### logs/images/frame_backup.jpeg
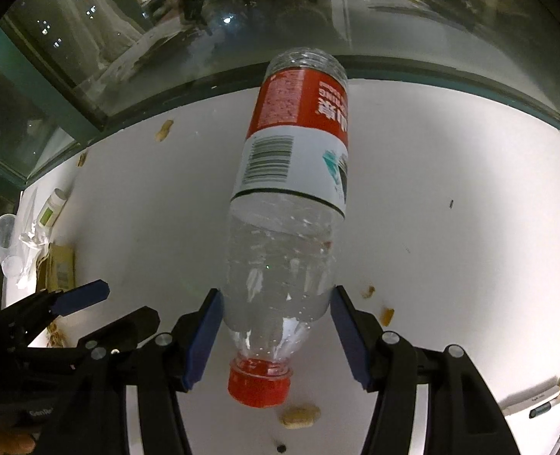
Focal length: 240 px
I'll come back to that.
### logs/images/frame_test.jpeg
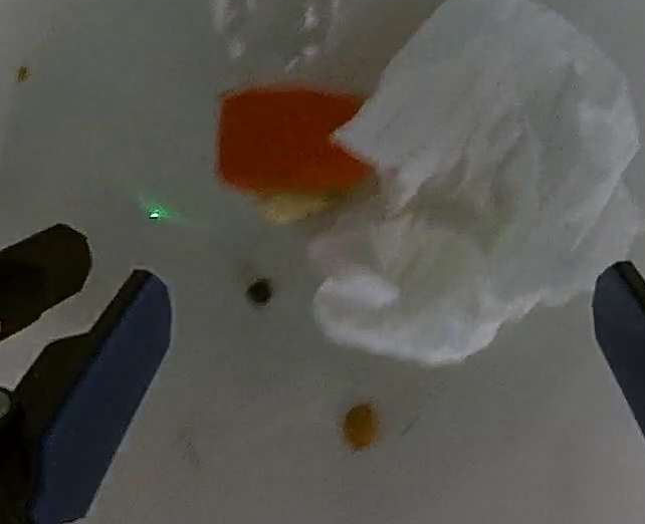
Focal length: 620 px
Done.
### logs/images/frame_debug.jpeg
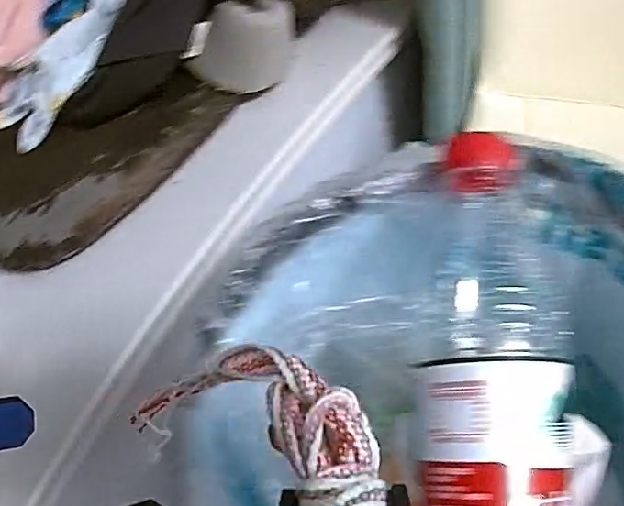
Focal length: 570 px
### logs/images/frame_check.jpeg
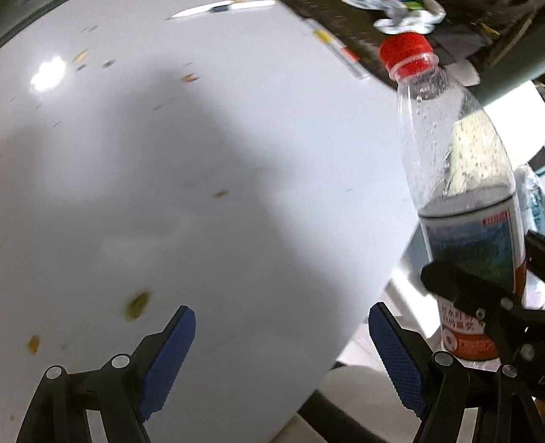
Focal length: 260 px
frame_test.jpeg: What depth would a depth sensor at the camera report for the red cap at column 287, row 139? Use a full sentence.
From the lens, the red cap at column 287, row 139 is about 11.7 centimeters away.

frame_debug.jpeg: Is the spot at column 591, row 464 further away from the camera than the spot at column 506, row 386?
Yes

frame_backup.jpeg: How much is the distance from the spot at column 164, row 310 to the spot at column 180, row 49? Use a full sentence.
The estimated distance from the spot at column 180, row 49 to the spot at column 164, row 310 is 26.2 centimeters.

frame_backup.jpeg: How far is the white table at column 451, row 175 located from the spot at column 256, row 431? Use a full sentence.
The Euclidean distance from the white table at column 451, row 175 to the spot at column 256, row 431 measures 22.9 centimeters.

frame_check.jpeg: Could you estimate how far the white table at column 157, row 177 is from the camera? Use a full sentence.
The distance from the camera to the white table at column 157, row 177 is 23.2 centimeters.

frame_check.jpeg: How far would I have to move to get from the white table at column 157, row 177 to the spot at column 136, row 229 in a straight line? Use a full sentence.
distance from the white table at column 157, row 177 to the spot at column 136, row 229 is roughly 5.4 centimeters

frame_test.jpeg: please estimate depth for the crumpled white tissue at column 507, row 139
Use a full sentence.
The crumpled white tissue at column 507, row 139 sits 12.9 centimeters from the camera.

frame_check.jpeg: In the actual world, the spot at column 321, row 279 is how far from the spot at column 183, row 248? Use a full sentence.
The actual distance between the spot at column 321, row 279 and the spot at column 183, row 248 is close to 13.5 centimeters.

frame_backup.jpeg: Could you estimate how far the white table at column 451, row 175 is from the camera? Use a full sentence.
Seen from the camera, the white table at column 451, row 175 lies at a depth of 14.1 centimeters.

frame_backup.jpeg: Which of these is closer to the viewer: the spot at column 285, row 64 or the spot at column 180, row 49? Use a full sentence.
Of the two, the spot at column 285, row 64 and the spot at column 180, row 49, the one nearest the camera is the spot at column 285, row 64.

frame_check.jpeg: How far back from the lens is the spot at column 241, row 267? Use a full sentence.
The spot at column 241, row 267 is at a depth of 23.2 centimeters.

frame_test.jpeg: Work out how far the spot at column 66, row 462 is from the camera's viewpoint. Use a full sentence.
Along the camera's viewing axis, the spot at column 66, row 462 is 7.9 centimeters out.

